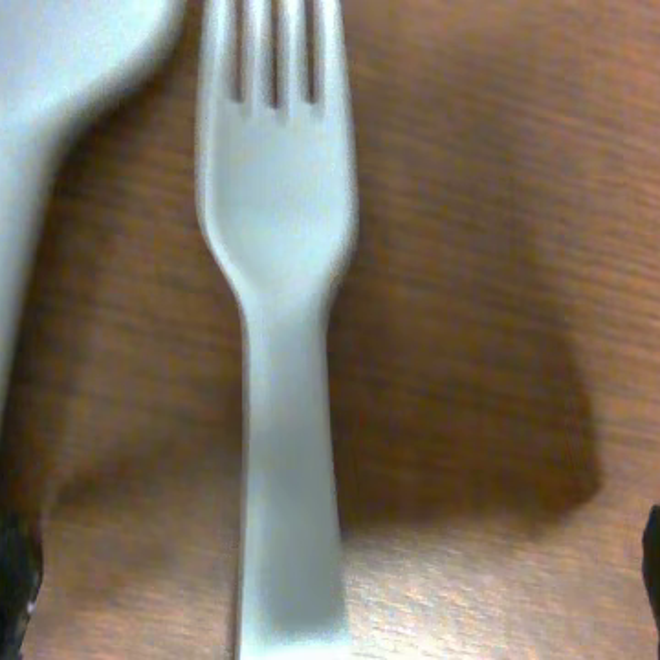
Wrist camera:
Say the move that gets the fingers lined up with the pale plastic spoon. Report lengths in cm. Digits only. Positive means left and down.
+4.2, -7.2
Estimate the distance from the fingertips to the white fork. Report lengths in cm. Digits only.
6.4
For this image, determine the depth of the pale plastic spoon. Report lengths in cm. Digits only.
9.2
